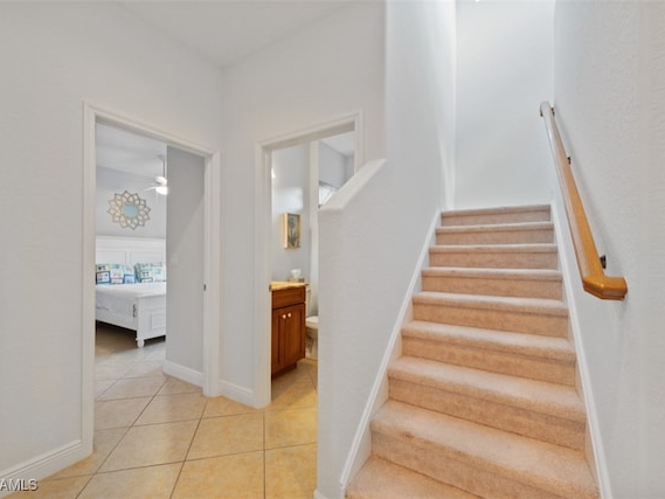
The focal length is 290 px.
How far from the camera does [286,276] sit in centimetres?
384

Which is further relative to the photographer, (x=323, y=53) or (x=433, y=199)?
(x=433, y=199)

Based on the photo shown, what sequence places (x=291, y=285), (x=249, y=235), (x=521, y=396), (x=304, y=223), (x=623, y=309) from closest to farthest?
(x=623, y=309), (x=521, y=396), (x=249, y=235), (x=291, y=285), (x=304, y=223)

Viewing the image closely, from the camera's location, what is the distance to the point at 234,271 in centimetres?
237

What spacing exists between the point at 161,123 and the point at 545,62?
3842mm

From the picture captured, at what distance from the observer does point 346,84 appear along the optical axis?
6.27ft

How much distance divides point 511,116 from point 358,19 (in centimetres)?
239

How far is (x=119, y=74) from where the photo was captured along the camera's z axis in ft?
6.16

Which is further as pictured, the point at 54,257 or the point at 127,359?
the point at 127,359

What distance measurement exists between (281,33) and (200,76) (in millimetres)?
735

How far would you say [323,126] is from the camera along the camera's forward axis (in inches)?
78.7

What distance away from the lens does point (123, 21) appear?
74.7 inches

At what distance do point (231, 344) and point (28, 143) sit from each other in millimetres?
1735

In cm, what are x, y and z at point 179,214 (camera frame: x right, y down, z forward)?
(-144, -33, 275)

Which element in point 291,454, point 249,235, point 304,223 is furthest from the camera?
point 304,223

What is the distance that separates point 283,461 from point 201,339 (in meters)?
1.34

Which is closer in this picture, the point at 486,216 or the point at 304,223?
the point at 486,216

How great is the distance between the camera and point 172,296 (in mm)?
2828

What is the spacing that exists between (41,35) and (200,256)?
5.35ft

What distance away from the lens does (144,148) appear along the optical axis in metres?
4.49

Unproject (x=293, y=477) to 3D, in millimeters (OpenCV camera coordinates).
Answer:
(-203, 1195, 1541)

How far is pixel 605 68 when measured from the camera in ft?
3.44

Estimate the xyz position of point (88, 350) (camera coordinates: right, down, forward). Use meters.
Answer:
(-1.41, 0.58, 1.69)
